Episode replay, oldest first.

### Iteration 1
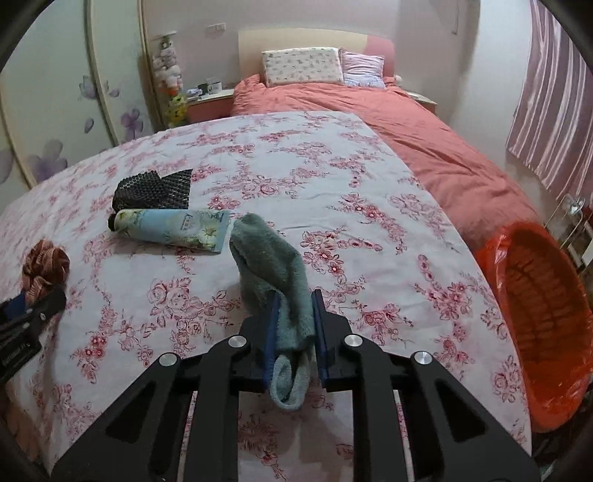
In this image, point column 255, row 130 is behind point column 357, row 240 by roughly 0.131 meters.
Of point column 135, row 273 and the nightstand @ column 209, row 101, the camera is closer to point column 135, row 273.
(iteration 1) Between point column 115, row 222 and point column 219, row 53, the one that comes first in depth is point column 115, row 222.

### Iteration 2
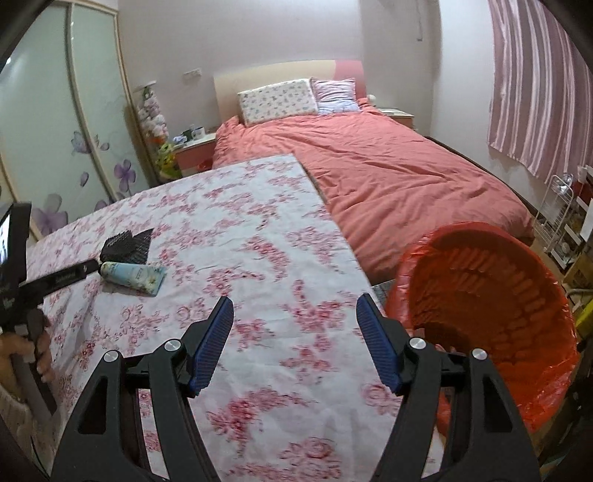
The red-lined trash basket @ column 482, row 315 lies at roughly 0.279 meters from the camera.
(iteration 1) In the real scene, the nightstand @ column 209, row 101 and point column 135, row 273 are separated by 1.883 meters, point to point.
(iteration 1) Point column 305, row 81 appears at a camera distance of 1.522 meters.

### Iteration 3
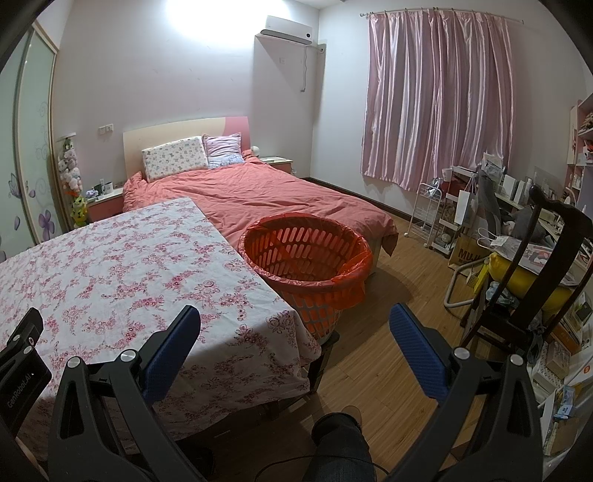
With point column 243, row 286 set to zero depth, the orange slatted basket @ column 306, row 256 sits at 0.286 meters.
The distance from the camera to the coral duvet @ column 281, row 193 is 1.533 meters.
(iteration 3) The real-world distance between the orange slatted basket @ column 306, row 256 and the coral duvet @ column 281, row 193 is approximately 0.993 meters.
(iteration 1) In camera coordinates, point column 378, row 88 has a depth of 1.584 meters.
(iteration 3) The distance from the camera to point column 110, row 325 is 0.227 meters.
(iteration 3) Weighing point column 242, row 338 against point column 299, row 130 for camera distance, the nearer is point column 242, row 338.
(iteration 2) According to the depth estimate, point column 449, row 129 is 2.115 meters from the camera.
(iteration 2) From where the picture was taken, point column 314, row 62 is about 1.688 meters away.
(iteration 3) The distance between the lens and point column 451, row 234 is 1.786 meters.
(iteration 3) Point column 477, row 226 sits 1.459 meters from the camera.
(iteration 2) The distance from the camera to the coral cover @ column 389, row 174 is 0.892 meters.
